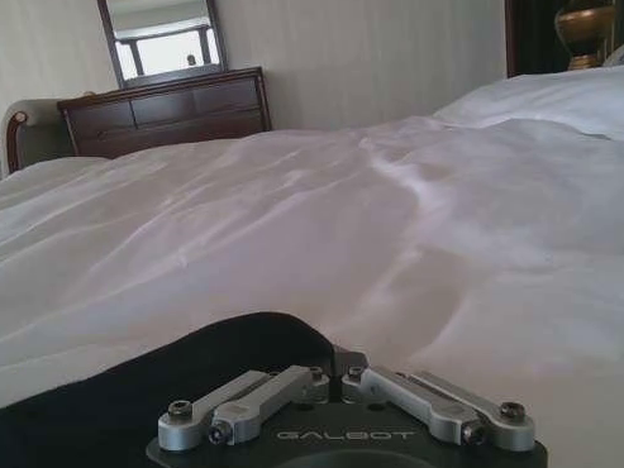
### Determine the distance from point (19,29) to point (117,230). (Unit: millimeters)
3241 millimeters

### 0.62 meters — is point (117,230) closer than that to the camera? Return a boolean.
True

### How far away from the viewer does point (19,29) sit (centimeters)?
301.0 centimeters

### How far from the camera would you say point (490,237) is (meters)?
0.326 meters

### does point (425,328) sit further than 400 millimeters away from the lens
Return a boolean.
False

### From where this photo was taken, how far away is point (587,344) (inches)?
7.4 inches

